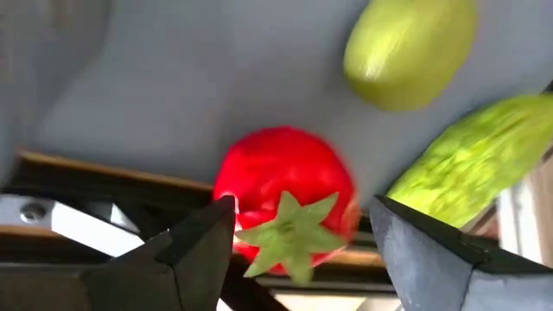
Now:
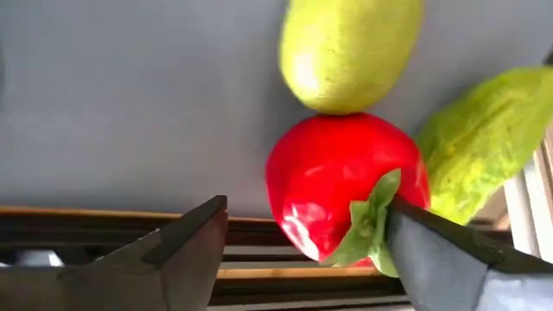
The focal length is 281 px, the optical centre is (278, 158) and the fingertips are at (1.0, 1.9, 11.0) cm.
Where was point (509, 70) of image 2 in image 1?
[521, 94]
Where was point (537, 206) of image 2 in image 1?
[525, 219]
